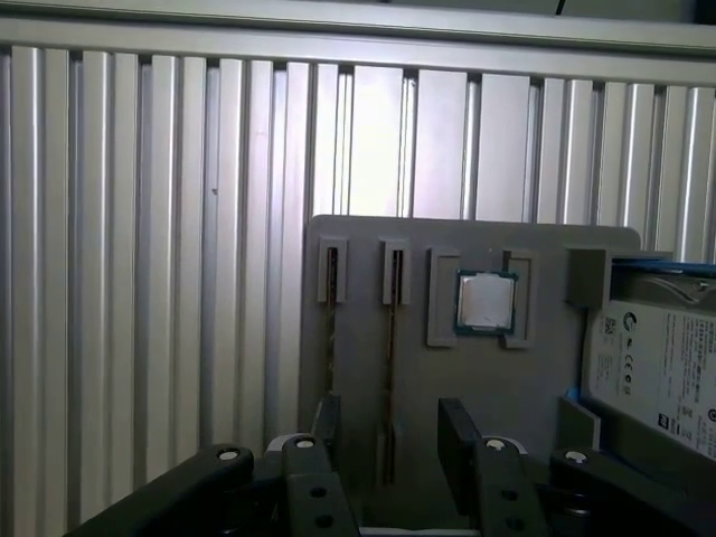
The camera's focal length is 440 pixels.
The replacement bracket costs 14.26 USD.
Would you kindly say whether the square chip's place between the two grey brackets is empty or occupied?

It is occupied

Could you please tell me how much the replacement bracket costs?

The replacement bracket costs 14.26 USD.

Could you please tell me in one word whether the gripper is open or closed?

Open

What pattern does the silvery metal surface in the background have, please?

Parallel ridges and grooves

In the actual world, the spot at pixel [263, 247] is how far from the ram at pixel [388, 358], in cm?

Approx. 10.1 centimeters.

